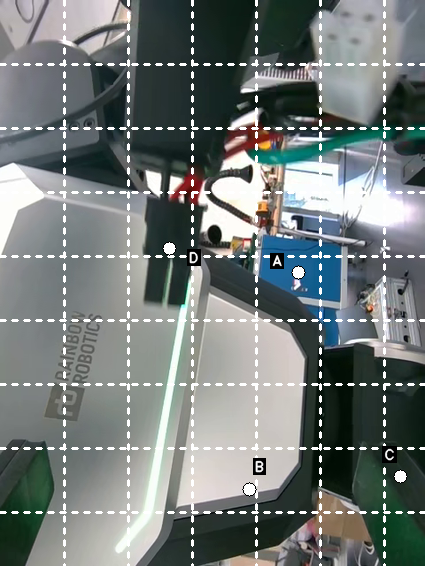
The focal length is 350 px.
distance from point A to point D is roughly 262 cm
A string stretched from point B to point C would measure 16 cm.
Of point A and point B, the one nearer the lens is point B.
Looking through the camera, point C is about 8 cm away.
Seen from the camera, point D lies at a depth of 8 cm.
